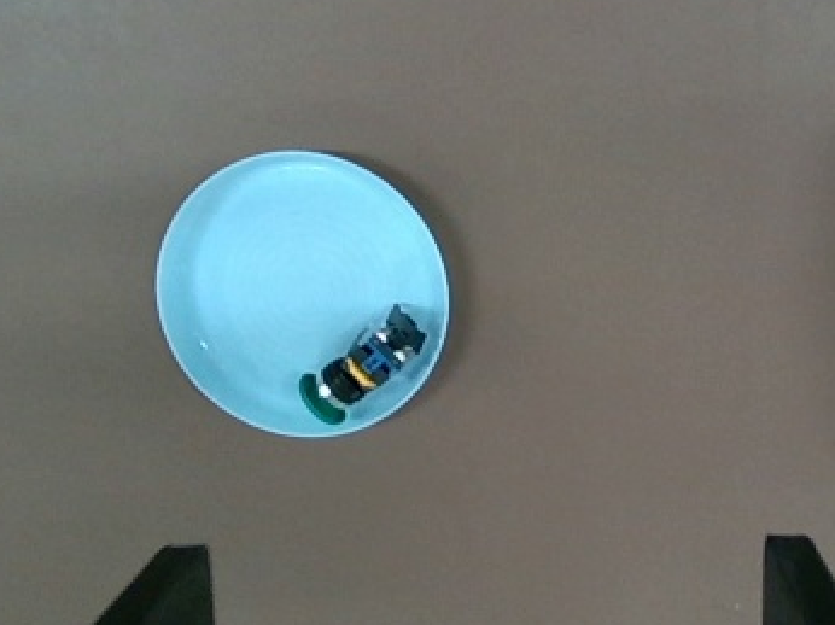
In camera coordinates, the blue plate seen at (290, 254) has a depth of 59 centimeters.
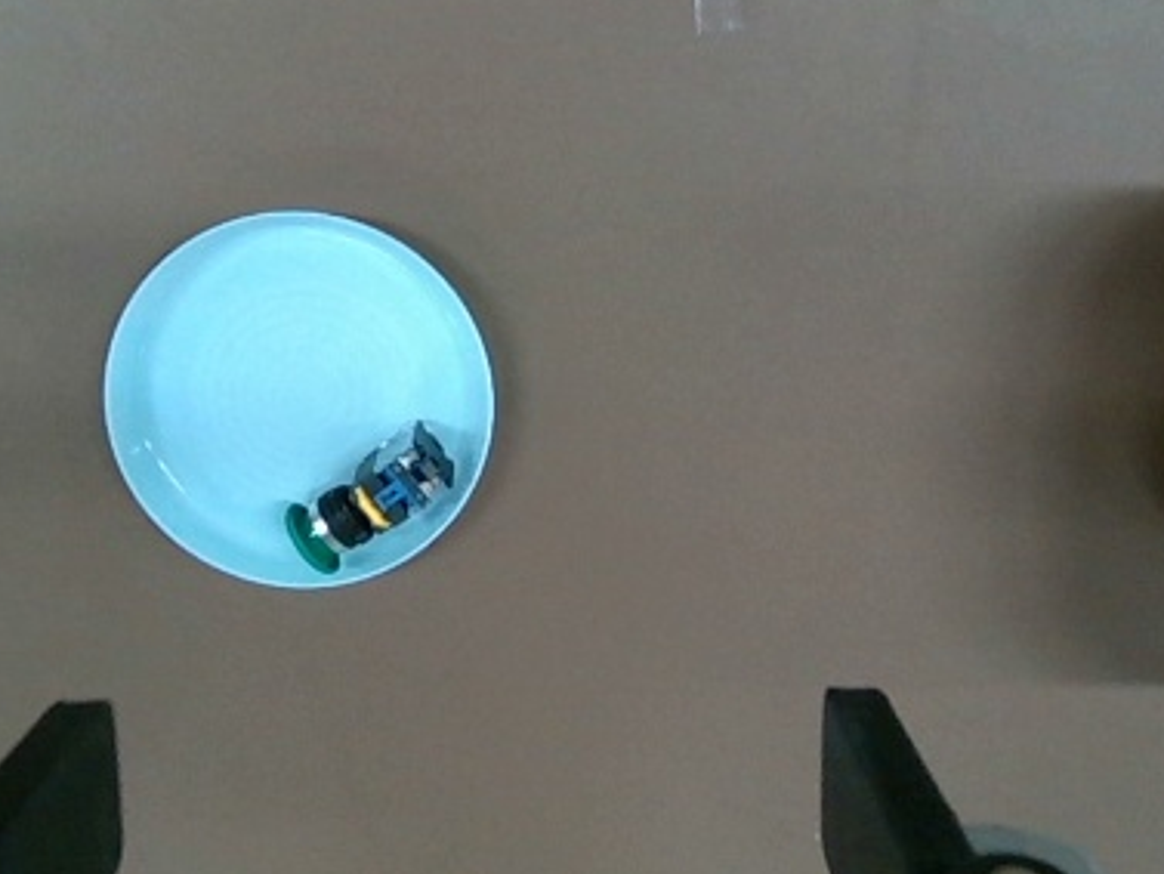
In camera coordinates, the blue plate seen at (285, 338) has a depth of 58 centimeters.
